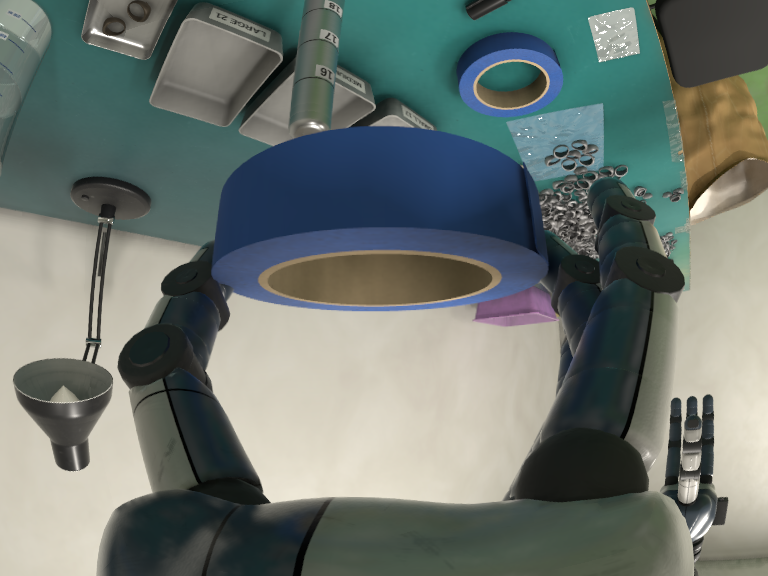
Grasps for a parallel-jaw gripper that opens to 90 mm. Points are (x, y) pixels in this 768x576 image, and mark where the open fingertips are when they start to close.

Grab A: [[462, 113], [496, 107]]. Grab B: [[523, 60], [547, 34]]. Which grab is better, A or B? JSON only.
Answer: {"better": "B", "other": "finger_hits_object"}

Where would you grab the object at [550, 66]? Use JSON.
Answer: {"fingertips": [[449, 85], [486, 77]]}

